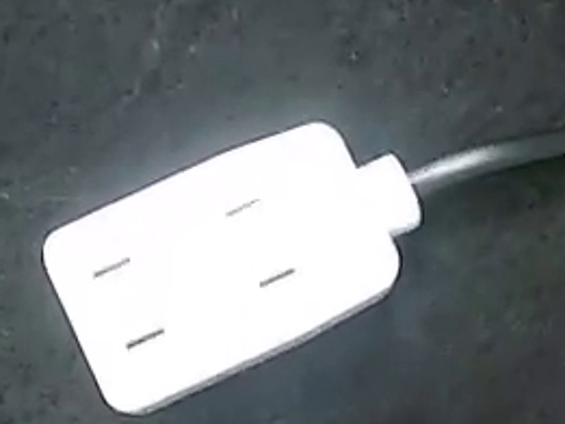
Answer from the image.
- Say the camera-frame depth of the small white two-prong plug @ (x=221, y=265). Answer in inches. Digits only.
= 5.8
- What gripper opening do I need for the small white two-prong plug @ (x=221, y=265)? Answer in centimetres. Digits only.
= 3.1
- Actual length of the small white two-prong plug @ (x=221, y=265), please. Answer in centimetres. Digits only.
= 5.7
